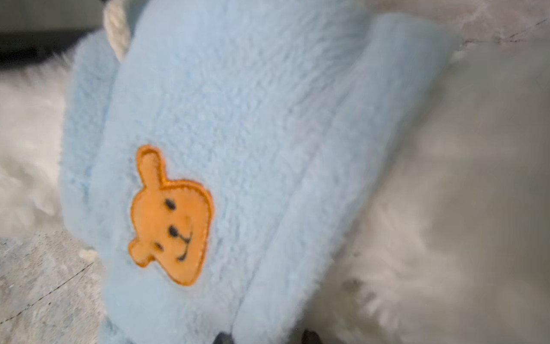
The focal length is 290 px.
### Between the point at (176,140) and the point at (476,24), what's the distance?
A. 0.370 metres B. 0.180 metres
B.

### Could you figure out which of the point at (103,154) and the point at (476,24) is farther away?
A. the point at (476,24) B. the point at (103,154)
A.

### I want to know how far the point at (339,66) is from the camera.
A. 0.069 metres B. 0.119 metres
A.

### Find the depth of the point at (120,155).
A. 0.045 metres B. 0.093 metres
B.

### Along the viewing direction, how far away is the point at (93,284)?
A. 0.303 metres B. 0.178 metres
B.

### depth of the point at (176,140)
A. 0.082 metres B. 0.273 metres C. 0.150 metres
A.

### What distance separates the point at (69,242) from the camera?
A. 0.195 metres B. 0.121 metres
A.

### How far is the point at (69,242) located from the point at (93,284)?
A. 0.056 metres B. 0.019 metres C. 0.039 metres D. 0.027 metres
C.

